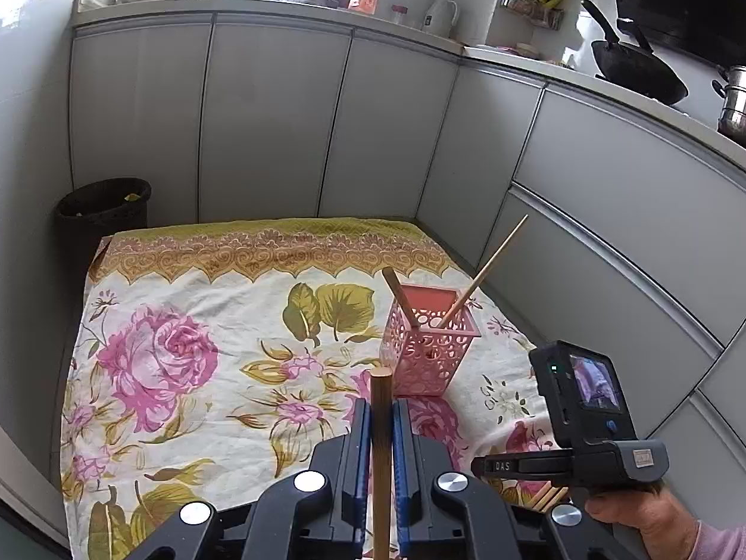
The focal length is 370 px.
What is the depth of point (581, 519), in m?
0.062
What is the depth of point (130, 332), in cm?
35.1
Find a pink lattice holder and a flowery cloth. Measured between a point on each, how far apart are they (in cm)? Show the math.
Pink lattice holder: at (425, 357), depth ≈ 36.5 cm
Flowery cloth: at (227, 349), depth ≈ 38.3 cm
Offset in the image plane ≈ 21.6 cm
Depth offset = 38.3 - 36.5 = 1.8 cm
Distance = √(offset in the image plane² + depth offset²) = √(21.6² + 1.8²) = 21.7 cm
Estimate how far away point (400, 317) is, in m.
0.367
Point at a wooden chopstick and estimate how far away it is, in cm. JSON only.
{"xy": [389, 274], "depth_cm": 24.6}
